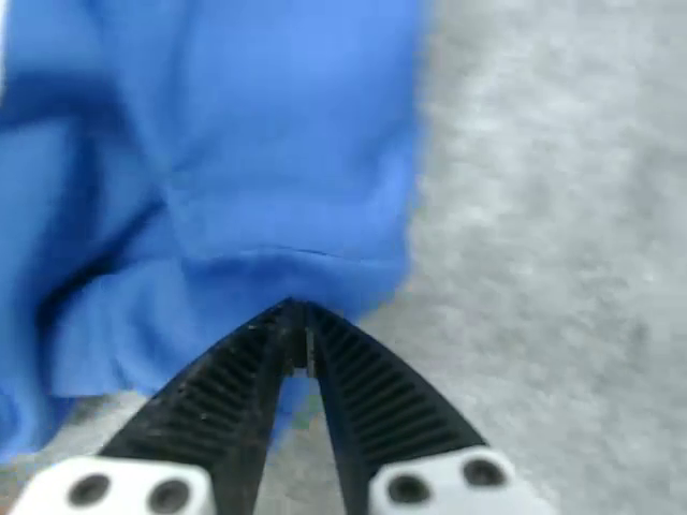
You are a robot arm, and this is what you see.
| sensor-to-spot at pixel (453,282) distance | 14.7 centimetres |
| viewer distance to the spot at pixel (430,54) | 12.3 centimetres |
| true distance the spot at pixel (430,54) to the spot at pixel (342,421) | 9.0 centimetres |
